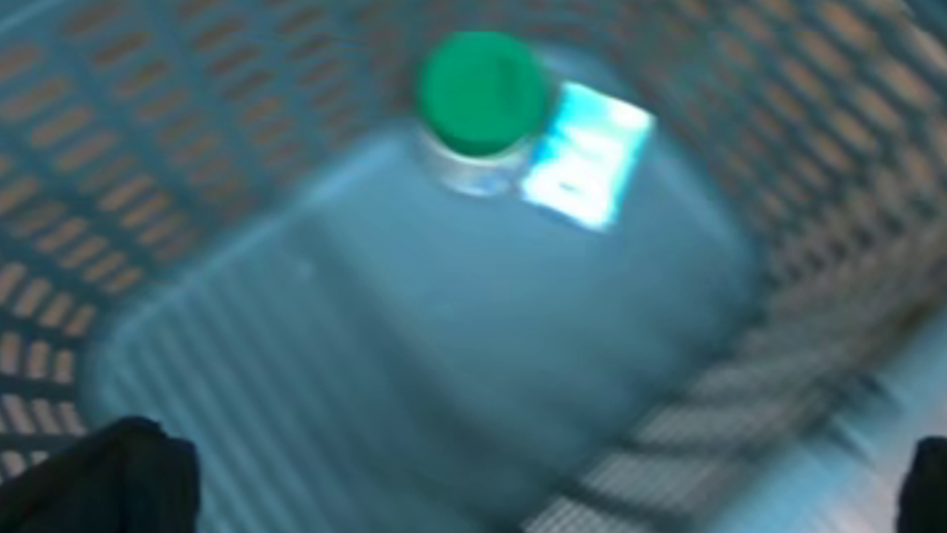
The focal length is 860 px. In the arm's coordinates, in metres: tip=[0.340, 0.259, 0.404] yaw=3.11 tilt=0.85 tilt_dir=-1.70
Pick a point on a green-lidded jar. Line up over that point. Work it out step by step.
Green-lidded jar: at (489, 88)
Going straight down, the gripper lands at: (459, 513)
Error right in the image ≈ 0.006 m
Error up in the image ≈ 0.211 m
Image right, in the arm's axes = (cos(yaw), sin(yaw)) = (cos(3.11), sin(3.11)) = (-1.000, 0.032)
Image up, in the arm's axes = (-sin(yaw), cos(yaw)) = (-0.032, -1.000)
Move = error right * image right + error up * image up = 0.006 * (-1.000, 0.032) + 0.211 * (-0.032, -1.000) = (-0.013, -0.211) m
New position = tip + move = (0.340, 0.259) + (-0.013, -0.211) = (0.327, 0.048) m
Distance to move = sqrt((-0.013)^2 + (-0.211)^2) = 0.211 m
Lined up before the move (within 0.02 m)? 0.211 >= 0.02, so no
